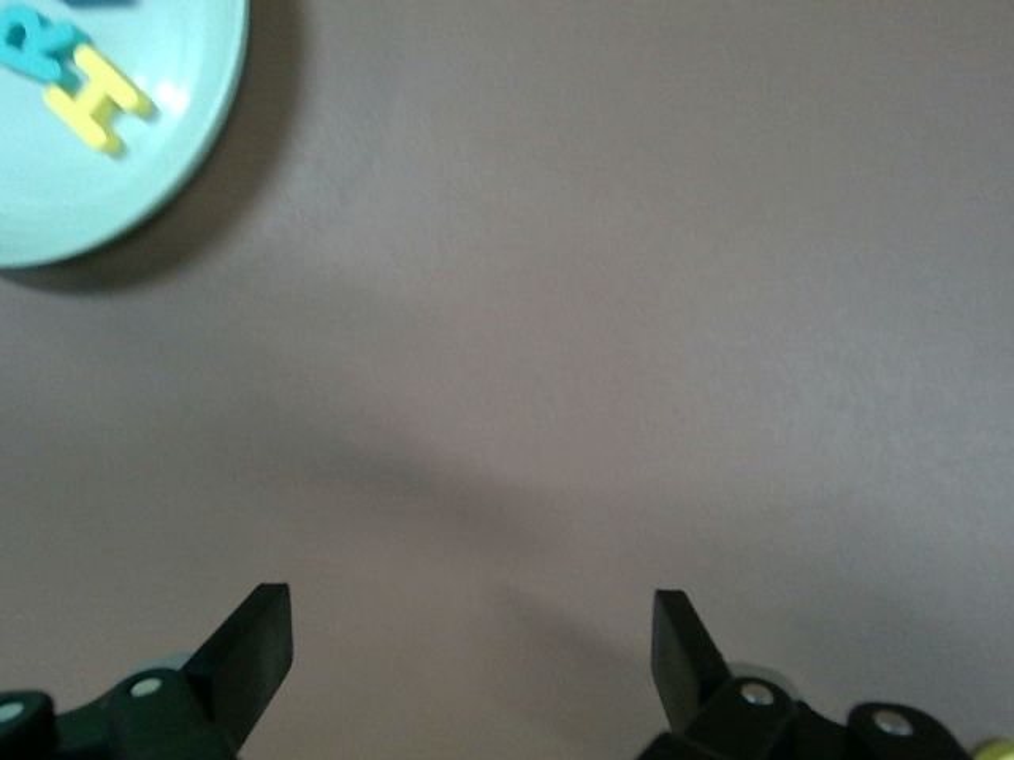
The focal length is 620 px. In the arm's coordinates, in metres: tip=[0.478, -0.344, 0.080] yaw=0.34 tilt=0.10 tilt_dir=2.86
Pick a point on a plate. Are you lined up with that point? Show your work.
Plate: pixel (72, 197)
Spot straight below the gripper: (503, 531)
Offset right in the picture ≈ -0.174 m
Offset up in the picture ≈ 0.140 m
Picture right, in the arm's axes = (cos(yaw), sin(yaw)) = (cos(0.34), sin(0.34)) = (0.943, 0.333)
Picture up, in the arm's axes = (-sin(yaw), cos(yaw)) = (-0.333, 0.943)
Move = offset right × picture right + offset up × picture up = -0.174 × (0.943, 0.333) + 0.140 × (-0.333, 0.943) = (-0.211, 0.074) m
Target = tip + move = (0.478, -0.344) + (-0.211, 0.074) = (0.267, -0.270) m
Length of the move = √((-0.211)² + 0.074²) = 0.224 m
Lined up (within 0.02 m)? 0.224 ≥ 0.02, so no
